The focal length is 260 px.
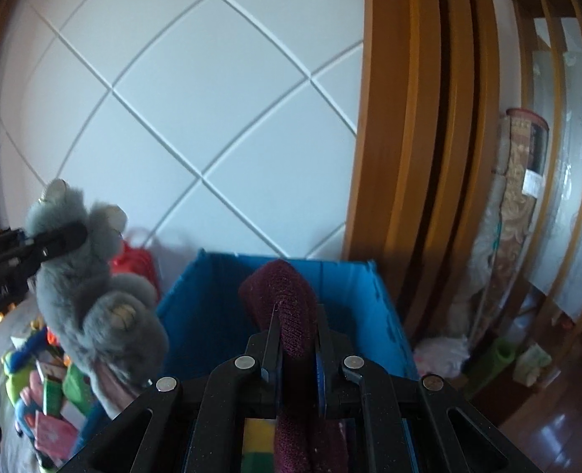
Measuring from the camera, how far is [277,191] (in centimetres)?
74.8

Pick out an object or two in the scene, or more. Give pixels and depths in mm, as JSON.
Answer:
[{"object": "blue bin", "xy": [220, 310], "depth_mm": 615}, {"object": "maroon knitted cloth", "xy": [291, 314], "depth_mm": 110}]

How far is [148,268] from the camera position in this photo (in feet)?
2.218

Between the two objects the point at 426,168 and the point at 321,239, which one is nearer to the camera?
the point at 426,168

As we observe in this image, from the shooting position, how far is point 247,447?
1.122 ft

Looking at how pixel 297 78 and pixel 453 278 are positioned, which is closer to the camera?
pixel 297 78

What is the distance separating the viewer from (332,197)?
778 millimetres

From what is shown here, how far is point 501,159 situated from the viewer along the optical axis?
2.226 feet

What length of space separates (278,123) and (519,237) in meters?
0.988

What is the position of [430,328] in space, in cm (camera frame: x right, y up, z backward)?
(56.6, -37.2, -89.4)

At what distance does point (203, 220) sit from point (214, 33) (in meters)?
0.562

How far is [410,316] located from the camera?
84.7cm

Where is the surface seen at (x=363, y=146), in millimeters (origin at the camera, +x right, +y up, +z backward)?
(184, 232, -616)

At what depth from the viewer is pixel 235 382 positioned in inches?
2.70

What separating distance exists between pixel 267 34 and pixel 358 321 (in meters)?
0.780

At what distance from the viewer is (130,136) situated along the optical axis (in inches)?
23.90

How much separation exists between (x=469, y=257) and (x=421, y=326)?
33.7cm
